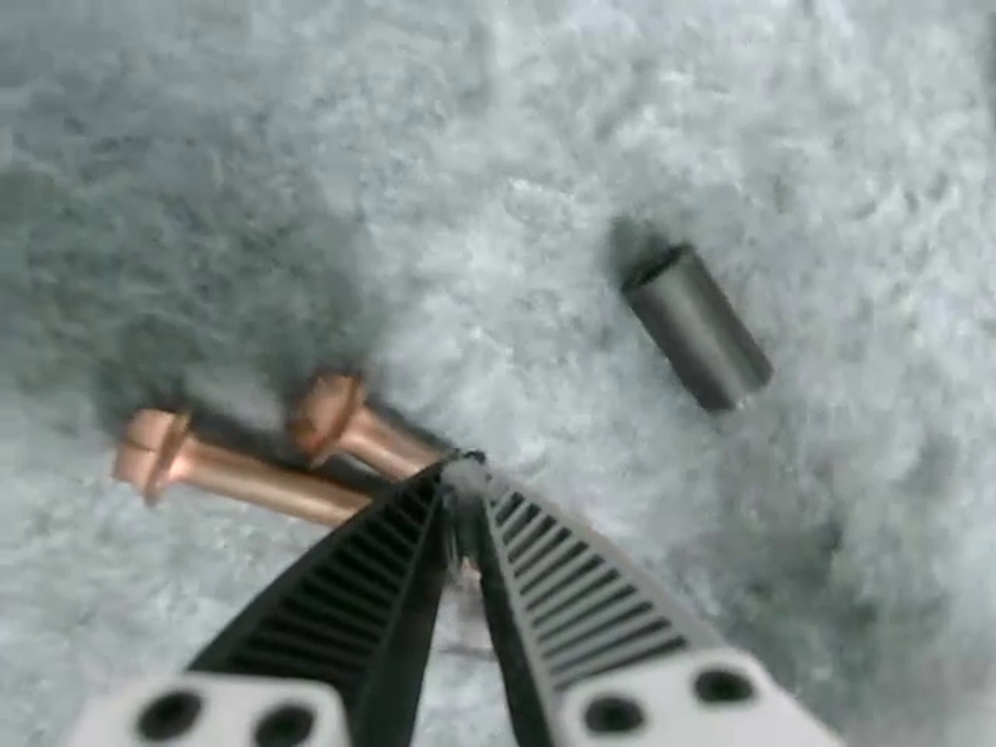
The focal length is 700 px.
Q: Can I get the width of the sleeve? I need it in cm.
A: 1.7 centimeters
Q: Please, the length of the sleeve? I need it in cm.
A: 3.9 centimeters
